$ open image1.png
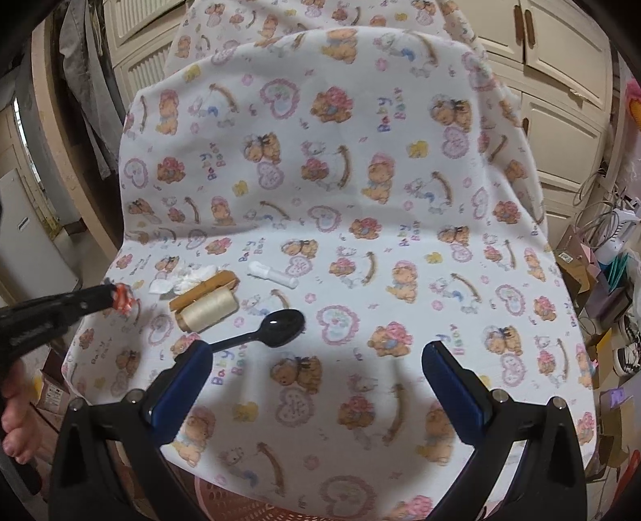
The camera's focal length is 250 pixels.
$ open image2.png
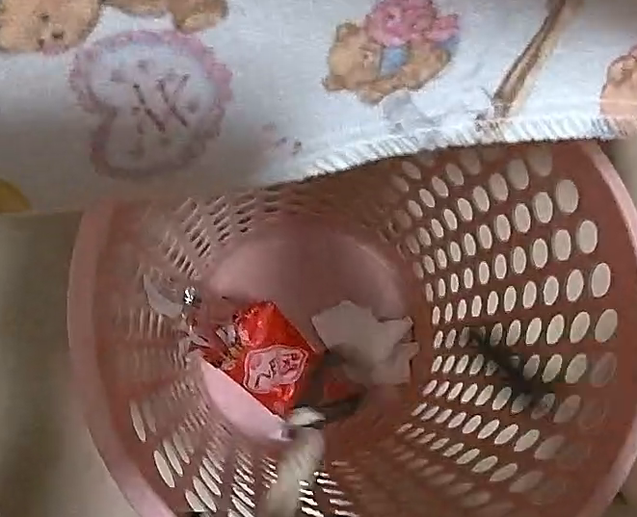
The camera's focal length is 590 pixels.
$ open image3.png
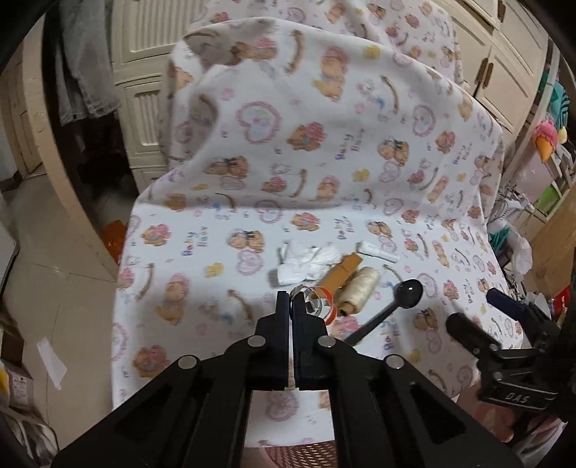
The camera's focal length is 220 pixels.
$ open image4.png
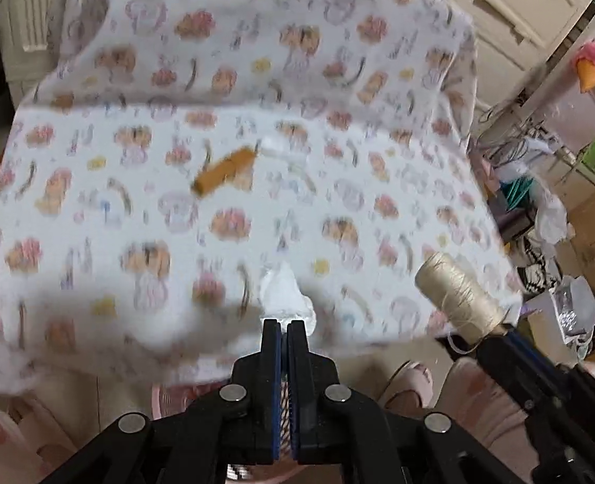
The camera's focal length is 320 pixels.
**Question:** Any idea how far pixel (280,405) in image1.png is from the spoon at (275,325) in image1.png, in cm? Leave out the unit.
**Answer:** 6.1

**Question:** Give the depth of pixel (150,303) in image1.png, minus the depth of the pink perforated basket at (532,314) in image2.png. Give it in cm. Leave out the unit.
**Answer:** -9.4

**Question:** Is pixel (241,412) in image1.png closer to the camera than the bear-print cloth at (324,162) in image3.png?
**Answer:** Yes.

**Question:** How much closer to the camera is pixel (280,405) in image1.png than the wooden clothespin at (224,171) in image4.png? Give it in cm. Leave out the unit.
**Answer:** 11.5

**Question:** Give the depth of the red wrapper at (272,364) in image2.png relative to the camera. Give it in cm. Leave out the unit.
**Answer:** 37.3

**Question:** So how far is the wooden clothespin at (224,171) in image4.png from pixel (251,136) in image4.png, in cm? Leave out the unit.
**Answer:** 7.6

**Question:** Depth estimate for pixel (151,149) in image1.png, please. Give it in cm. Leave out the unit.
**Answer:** 18.8

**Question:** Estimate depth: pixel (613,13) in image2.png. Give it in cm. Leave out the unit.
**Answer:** 9.0

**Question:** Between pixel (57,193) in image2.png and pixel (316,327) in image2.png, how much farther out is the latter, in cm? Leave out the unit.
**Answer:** 32.4

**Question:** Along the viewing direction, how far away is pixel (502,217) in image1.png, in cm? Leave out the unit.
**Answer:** 21.7

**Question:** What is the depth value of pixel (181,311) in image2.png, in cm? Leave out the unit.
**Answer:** 36.6

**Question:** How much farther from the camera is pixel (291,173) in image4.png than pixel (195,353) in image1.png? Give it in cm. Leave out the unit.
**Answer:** 21.8

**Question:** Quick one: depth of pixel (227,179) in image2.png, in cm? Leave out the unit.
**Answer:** 10.8

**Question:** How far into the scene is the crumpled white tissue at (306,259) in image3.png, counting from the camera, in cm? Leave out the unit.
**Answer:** 20.5

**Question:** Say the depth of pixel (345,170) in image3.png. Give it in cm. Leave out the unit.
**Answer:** 21.4

